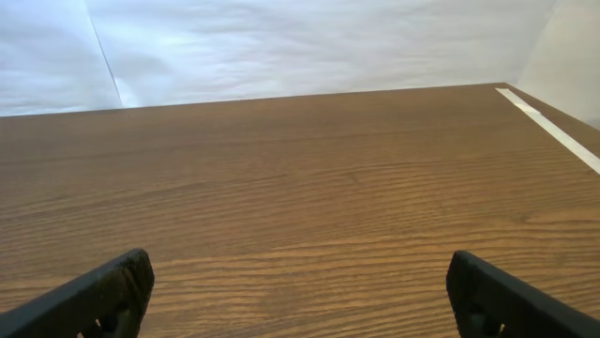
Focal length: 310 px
Pixel (24,161) lies at roughly 0.442m from the camera.
The camera's distance to pixel (26,105) comes out to 0.564m.
The actual distance between pixel (541,166) and pixel (177,155) is close to 0.513m.
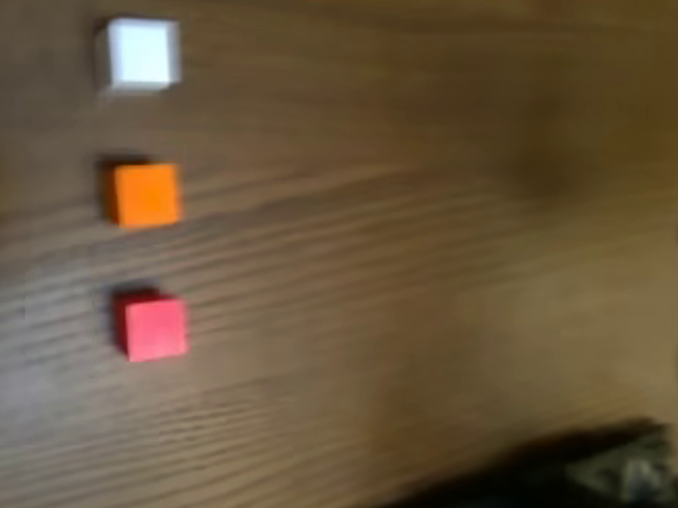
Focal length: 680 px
Pixel (388,254) lies at roughly 0.413m from the camera.
The camera's distance to pixel (580,26) comes out to 0.500m.
The actual distance between pixel (578,197) and pixel (651,17) is close to 0.158m.
